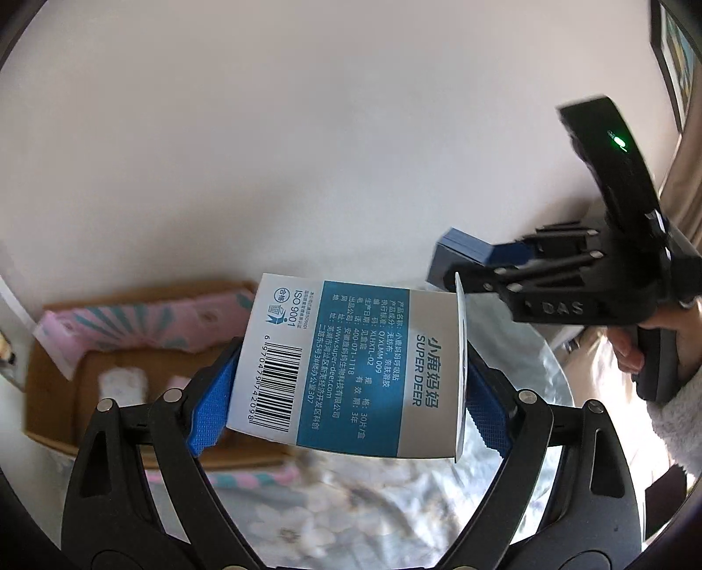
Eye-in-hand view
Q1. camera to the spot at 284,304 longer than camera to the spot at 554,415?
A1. Yes.

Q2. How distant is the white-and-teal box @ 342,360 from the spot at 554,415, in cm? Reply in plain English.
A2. As the crow flies, the spot at 554,415 to the white-and-teal box @ 342,360 is 7.9 cm.

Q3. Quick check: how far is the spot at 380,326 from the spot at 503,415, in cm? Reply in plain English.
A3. The vector from the spot at 380,326 to the spot at 503,415 has a length of 5.5 cm.

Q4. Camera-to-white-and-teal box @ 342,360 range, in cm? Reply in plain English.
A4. The white-and-teal box @ 342,360 appears at a camera distance of 9.5 cm.

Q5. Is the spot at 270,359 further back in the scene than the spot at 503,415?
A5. Yes.

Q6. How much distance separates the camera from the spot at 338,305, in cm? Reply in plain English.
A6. From the viewpoint of this photo, the spot at 338,305 is 10.5 cm away.

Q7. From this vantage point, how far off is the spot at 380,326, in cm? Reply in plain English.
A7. The spot at 380,326 appears at a camera distance of 10.0 cm.

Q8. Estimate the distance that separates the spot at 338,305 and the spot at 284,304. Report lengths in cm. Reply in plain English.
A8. The spot at 338,305 and the spot at 284,304 sit about 2.2 cm from each other.

